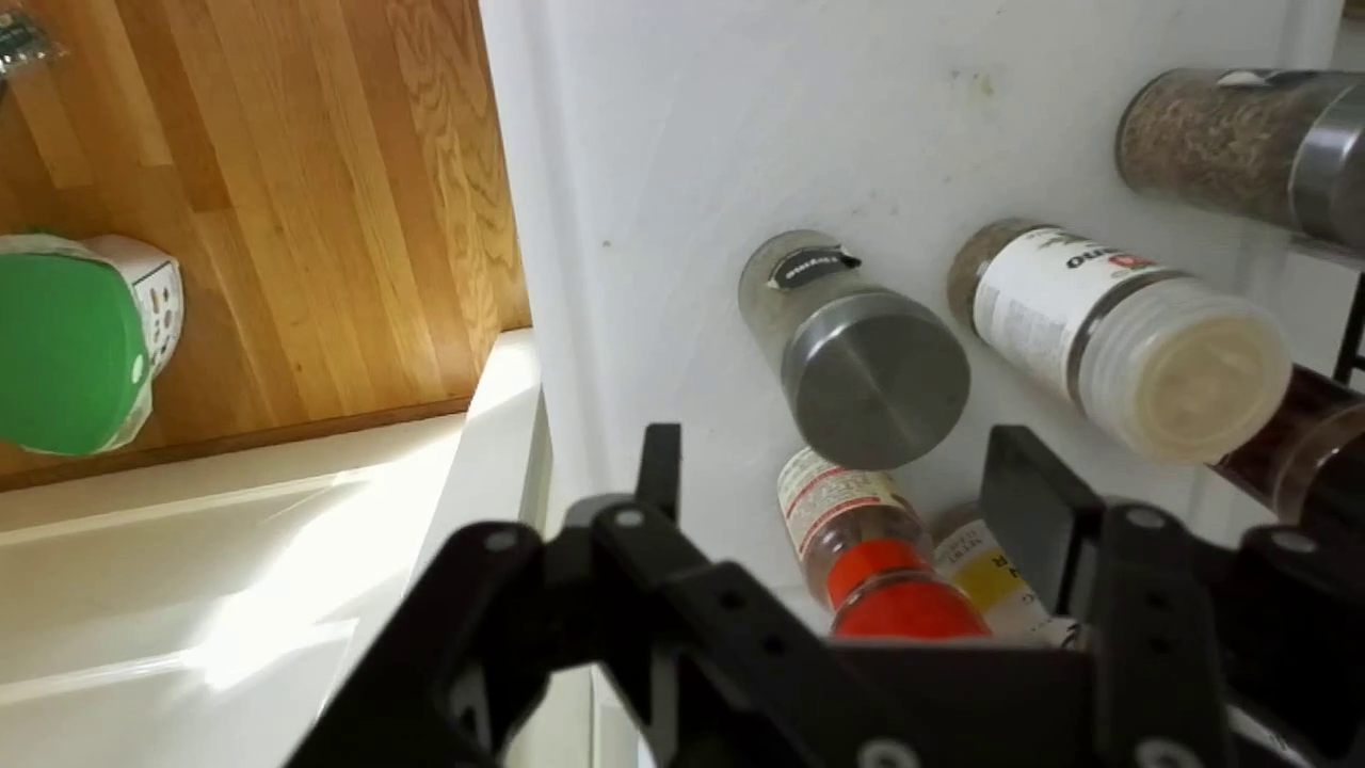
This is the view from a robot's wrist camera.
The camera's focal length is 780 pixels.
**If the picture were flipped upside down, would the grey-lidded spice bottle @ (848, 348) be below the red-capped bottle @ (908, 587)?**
yes

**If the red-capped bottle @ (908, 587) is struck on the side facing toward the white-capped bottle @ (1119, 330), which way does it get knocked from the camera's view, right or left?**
left

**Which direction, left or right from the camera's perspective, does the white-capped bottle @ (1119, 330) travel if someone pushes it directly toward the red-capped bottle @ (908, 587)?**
left

